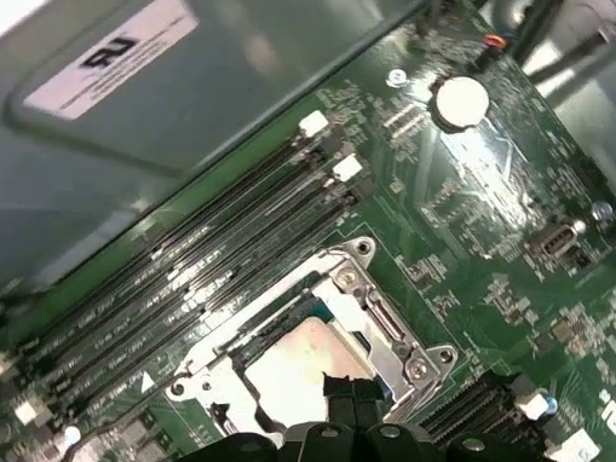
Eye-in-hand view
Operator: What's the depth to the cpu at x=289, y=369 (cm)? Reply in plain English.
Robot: 19.1 cm.
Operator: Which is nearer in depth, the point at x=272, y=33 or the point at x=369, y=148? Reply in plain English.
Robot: It's the point at x=272, y=33.
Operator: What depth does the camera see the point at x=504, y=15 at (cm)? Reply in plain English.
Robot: Somewhere near 20.8 cm.
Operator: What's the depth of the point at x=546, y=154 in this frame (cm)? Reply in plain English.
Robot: Estimated at 19.6 cm.
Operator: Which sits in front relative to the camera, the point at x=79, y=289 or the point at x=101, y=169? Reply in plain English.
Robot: The point at x=101, y=169, I think.
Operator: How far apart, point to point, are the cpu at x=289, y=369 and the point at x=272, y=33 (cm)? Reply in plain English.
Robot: approx 12.6 cm
